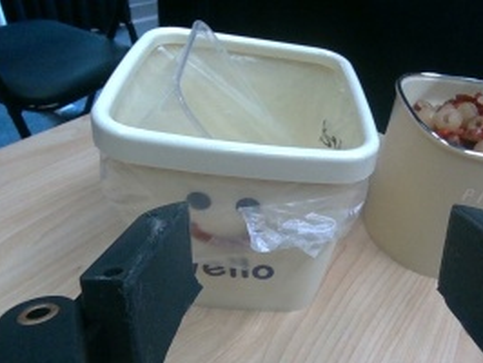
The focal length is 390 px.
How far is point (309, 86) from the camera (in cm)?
32.6
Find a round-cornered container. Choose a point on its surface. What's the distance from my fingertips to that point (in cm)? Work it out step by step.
Where the fingertips would meet: at (317, 240), depth: about 11.2 cm
Round-cornered container: at (275, 195), depth: about 21.5 cm
Ahead = object depth - fingertip depth = 21.5 - 11.2 = 10.3 cm
Right of the fingertips: about -1.3 cm
Down from the fingertips: about -1.9 cm
Distance = sqrt(ahead^2 + right^2 + down^2) = sqrt(10.3^2 + (-1.3)^2 + (-1.9)^2) = 10.6 cm
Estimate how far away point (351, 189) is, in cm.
21.8
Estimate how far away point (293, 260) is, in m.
0.258
